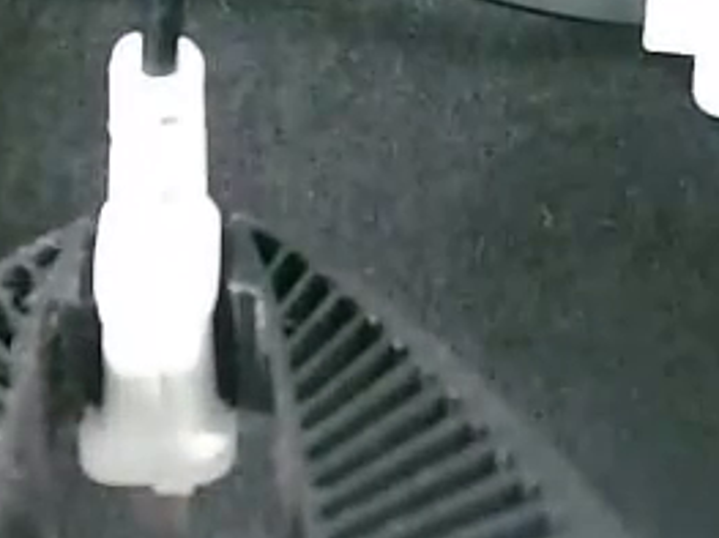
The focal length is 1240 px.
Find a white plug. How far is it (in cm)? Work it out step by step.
Position in the image: (159, 435)
Edges: (93, 261), (219, 271)
Size in the image = √((219 - 93)² + (271 - 261)²) = 126 px
Real size ≈ 1.2 cm
Distance from the camera = focal length · real size / size in the image = 1240 · 1.2 / 126 = 11.8 cm
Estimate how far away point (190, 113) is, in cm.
12.3
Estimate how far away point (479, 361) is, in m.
0.17
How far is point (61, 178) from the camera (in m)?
0.20
